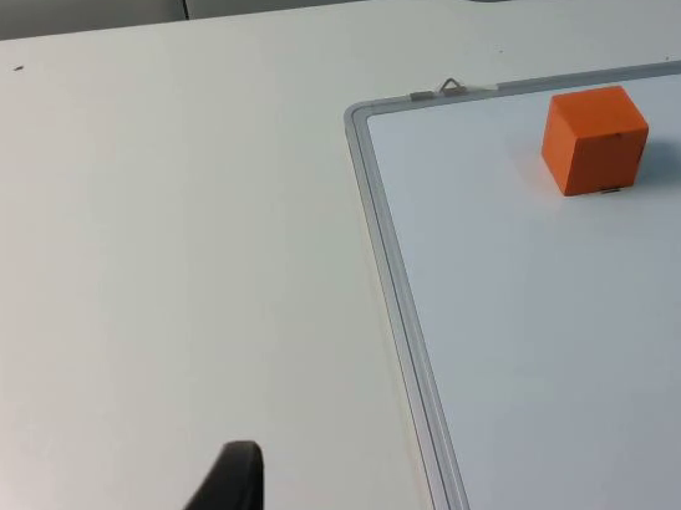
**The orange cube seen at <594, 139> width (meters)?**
Roughly 0.073 m.

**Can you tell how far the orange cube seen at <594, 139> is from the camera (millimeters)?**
Roughly 499 mm.

